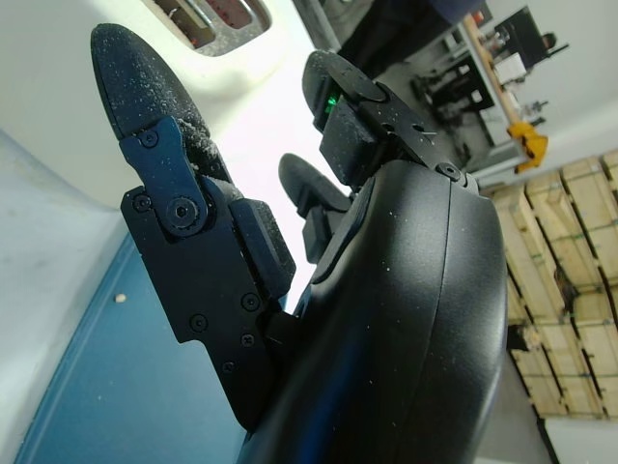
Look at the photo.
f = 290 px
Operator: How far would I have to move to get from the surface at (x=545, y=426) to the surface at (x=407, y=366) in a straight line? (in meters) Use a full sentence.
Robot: The real-world distance between the surface at (x=545, y=426) and the surface at (x=407, y=366) is approximately 3.45 metres.
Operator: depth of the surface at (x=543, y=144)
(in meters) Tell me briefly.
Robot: The camera depth at the surface at (x=543, y=144) is 2.19 metres.
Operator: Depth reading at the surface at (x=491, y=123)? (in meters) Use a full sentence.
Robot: Relative to the camera, the surface at (x=491, y=123) sits at a depth of 2.79 metres.
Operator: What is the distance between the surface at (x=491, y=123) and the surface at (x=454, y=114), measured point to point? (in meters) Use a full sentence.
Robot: The direct distance between the surface at (x=491, y=123) and the surface at (x=454, y=114) works out to 0.36 metres.
